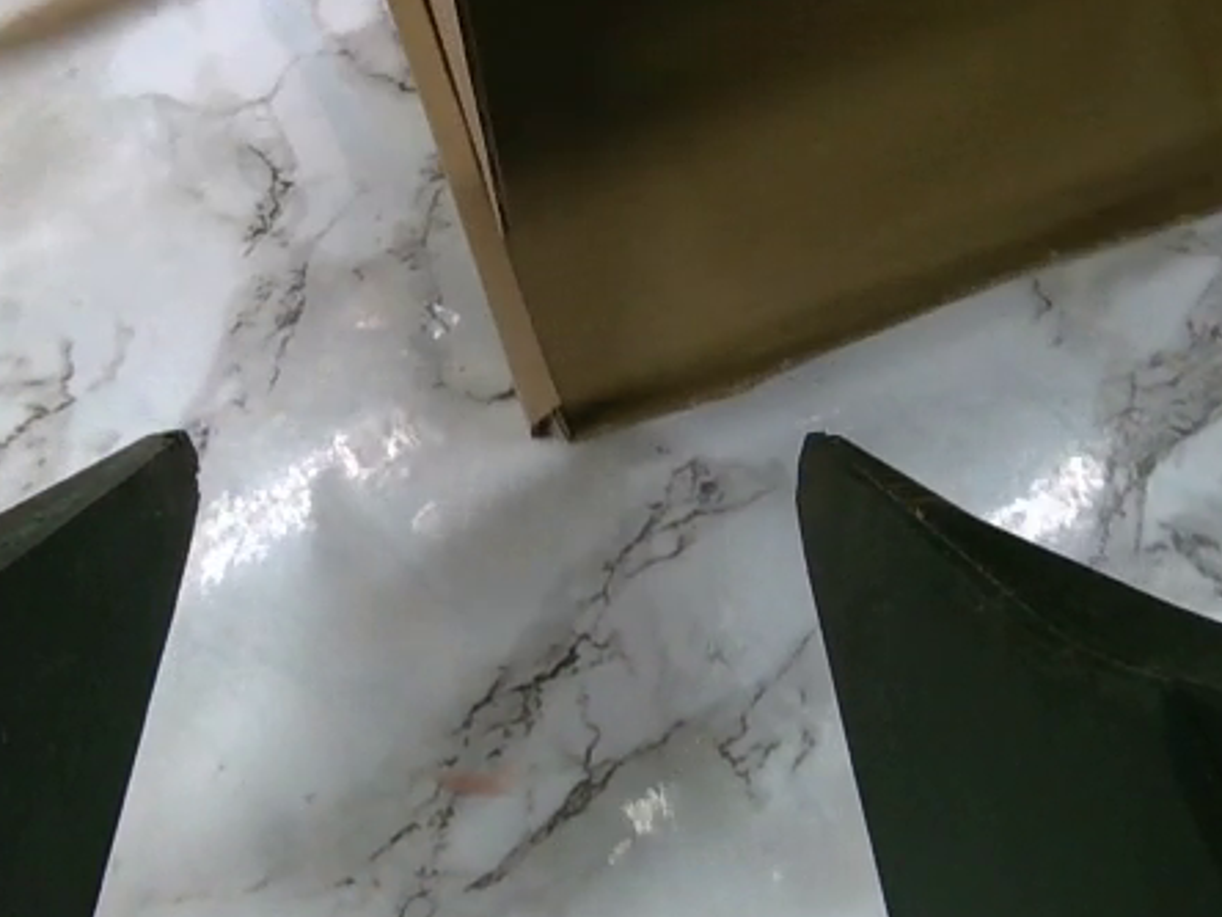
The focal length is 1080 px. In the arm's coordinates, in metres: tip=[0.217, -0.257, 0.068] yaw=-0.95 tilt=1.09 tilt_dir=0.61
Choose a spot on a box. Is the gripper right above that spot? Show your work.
Box: pixel (835, 9)
Spot straight below the gripper: (501, 488)
Offset right in the image ~ 0.067 m
Offset up in the image ~ 0.094 m
Image right, in the arm's axes = (cos(yaw), sin(yaw)) = (cos(-0.95), sin(-0.95)) = (0.582, -0.813)
Image up, in the arm's axes = (-sin(yaw), cos(yaw)) = (0.813, 0.582)
Move = offset right * image right + offset up * image up = 0.067 * (0.582, -0.813) + 0.094 * (0.813, 0.582) = (0.115, 0.000) m
Target = tip + move = (0.217, -0.257) + (0.115, 0.000) = (0.332, -0.257) m
Distance to move = sqrt(0.115**2 + 0.000**2) = 0.115 m
Lined up (within 0.02 m)? 0.115 >= 0.02, so no
